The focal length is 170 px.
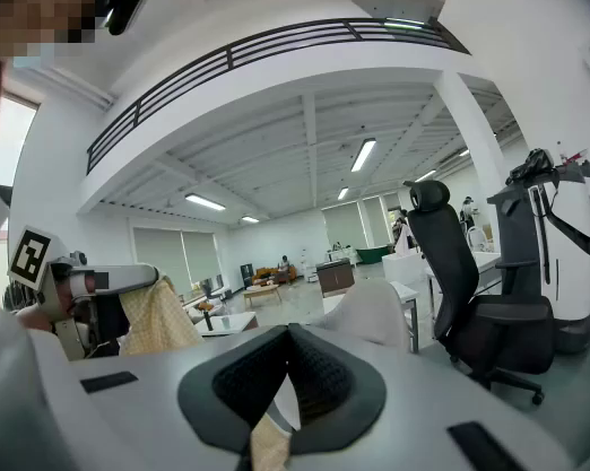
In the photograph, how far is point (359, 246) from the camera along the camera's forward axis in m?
5.25

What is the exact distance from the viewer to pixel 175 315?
0.17 m

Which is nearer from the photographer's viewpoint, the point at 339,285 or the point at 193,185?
the point at 193,185

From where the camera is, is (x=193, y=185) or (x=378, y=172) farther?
(x=378, y=172)

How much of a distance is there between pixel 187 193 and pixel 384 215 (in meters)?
5.49

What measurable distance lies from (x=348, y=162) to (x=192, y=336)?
13.635 feet

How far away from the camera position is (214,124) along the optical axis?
4.610 ft

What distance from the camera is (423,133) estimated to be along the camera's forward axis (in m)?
2.71

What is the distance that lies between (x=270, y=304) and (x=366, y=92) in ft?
14.97

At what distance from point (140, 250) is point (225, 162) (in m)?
2.73

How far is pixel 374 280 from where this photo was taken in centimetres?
67.4

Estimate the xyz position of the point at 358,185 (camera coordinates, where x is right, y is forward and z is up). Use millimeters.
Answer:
(2004, 5094, 1566)

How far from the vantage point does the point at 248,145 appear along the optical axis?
228.8 cm

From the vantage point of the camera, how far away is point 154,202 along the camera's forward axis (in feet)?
9.70

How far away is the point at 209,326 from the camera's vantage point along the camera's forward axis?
1.24m

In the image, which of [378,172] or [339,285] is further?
[378,172]

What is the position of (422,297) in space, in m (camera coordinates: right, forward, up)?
(2.117, 2.362, -1.012)

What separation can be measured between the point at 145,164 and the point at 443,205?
264.0 cm

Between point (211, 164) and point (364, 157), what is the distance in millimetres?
2610

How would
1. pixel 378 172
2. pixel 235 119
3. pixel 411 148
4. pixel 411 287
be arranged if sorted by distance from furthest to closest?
pixel 378 172, pixel 411 148, pixel 411 287, pixel 235 119

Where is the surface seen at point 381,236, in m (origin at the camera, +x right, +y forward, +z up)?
(2.788, 5.181, -0.024)

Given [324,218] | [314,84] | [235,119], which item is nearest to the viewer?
[314,84]

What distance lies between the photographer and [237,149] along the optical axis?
2326 millimetres
